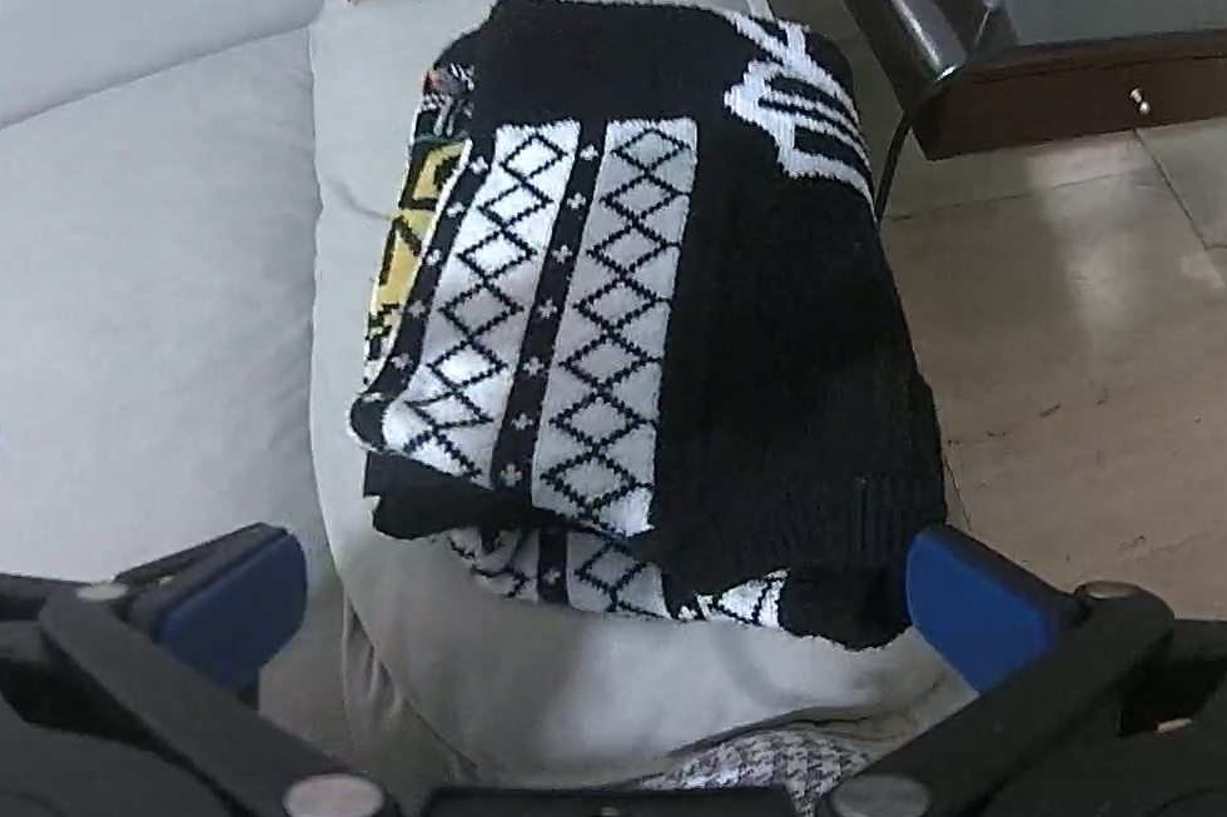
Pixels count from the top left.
width of the garment at (644, 378)? [inches] Tell me briefly. Answer: roughly 8.0 inches
How much distance separates the camera from the garment at (644, 378)? [inches] Tell me briefly. Answer: I'd say 13.4 inches.
